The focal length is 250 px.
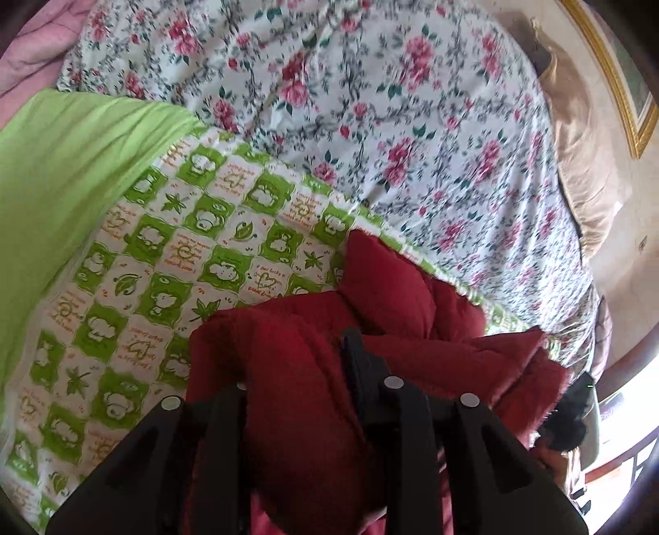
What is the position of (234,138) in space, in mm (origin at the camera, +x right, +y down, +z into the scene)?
(-92, -144, 244)

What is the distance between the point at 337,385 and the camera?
0.084 m

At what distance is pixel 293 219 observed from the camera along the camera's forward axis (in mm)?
267

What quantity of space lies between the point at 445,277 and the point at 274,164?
302 millimetres

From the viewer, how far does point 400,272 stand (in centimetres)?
26.2

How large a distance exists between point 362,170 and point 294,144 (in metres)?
0.083

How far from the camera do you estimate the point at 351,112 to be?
222 millimetres

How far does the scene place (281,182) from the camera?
0.259 meters

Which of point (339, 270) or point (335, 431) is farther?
point (339, 270)

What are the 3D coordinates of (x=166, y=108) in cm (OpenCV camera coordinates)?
(-16.7, -17.9, 20.3)

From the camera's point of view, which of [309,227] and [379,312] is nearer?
[379,312]

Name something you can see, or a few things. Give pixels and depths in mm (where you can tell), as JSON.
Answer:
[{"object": "floral sheet", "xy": [391, 124], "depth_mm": 225}, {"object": "plain green cloth", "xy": [62, 165]}, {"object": "green checked quilt", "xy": [214, 231], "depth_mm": 232}, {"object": "puffy red jacket", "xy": [387, 288], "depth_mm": 248}, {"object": "beige pillow", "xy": [577, 144]}]

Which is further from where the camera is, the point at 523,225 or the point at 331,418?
the point at 523,225

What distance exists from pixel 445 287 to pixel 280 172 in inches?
9.67

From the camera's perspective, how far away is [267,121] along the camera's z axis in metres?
0.236

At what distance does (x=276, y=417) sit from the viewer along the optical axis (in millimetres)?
69

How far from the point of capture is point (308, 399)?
0.250ft

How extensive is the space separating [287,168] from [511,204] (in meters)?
0.307
